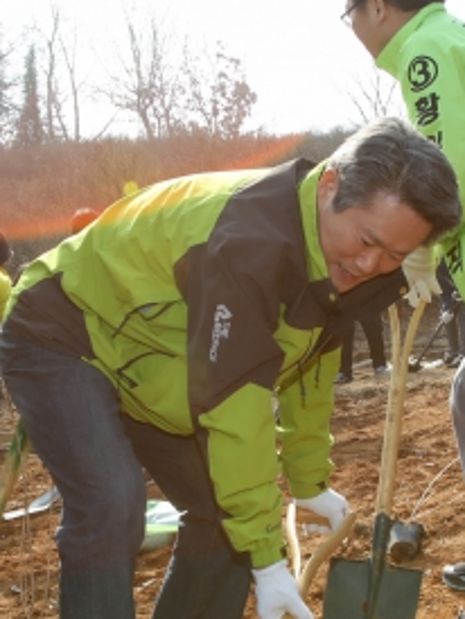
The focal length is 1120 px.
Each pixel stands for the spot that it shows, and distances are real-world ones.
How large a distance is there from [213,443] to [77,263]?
589 millimetres

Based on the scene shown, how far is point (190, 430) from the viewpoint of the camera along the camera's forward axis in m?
2.75

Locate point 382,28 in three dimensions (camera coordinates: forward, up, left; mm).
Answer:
(3658, 863, -471)

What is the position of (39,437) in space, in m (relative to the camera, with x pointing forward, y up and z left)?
(2.70, -0.31, 0.46)

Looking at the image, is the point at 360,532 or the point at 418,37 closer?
the point at 418,37

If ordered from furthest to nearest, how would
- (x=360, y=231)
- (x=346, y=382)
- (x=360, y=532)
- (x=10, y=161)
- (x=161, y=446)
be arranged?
(x=10, y=161)
(x=346, y=382)
(x=360, y=532)
(x=161, y=446)
(x=360, y=231)

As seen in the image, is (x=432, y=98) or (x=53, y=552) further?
(x=53, y=552)

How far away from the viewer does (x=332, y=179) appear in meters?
2.39

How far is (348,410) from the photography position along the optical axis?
8.75 m

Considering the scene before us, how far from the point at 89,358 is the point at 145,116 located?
2497cm

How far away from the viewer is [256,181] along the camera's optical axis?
2474 millimetres

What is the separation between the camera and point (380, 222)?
232 cm

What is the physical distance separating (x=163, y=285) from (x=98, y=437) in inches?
15.7

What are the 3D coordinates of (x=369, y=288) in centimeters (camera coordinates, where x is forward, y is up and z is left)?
(258, 5, -31)

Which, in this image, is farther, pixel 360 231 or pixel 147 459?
pixel 147 459

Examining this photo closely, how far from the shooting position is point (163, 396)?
8.79 ft

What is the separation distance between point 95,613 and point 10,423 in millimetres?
8399

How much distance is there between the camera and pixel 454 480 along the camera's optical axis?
5546 mm

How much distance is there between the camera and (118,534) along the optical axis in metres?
2.64

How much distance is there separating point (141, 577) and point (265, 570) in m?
2.22

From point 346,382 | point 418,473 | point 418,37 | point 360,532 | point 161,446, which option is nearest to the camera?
point 161,446

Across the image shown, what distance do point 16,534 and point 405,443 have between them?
239 cm

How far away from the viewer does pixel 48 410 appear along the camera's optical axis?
2687 millimetres
